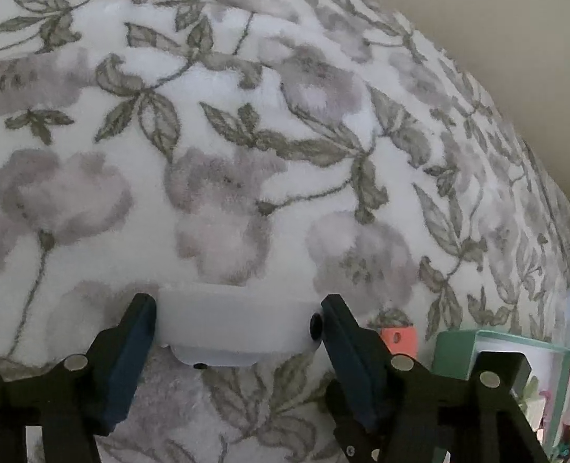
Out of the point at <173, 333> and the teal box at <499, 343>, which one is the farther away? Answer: teal box at <499, 343>
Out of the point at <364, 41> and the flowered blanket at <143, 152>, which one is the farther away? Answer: point at <364, 41>
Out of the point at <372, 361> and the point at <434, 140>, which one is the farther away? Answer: point at <434, 140>
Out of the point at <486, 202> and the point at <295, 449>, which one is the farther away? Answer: point at <486, 202>
